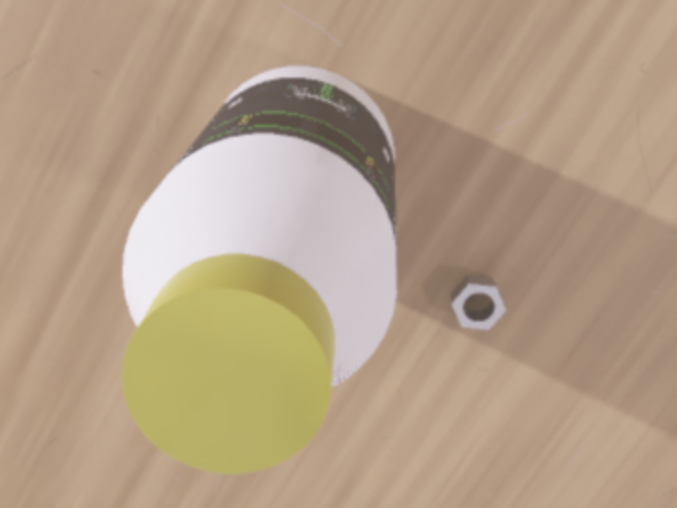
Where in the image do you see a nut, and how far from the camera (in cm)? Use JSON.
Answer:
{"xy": [485, 314], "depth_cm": 25.3}

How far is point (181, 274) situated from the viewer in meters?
0.14

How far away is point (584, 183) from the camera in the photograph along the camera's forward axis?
0.790ft

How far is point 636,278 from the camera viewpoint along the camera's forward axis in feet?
0.82

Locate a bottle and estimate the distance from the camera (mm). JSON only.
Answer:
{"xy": [261, 272], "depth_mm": 135}

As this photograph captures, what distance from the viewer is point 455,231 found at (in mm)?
248

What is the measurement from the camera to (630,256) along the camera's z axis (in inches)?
9.76

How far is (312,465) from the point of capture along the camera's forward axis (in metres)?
0.28

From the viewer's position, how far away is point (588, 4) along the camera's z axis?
224 millimetres

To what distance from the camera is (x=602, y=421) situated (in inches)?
10.53
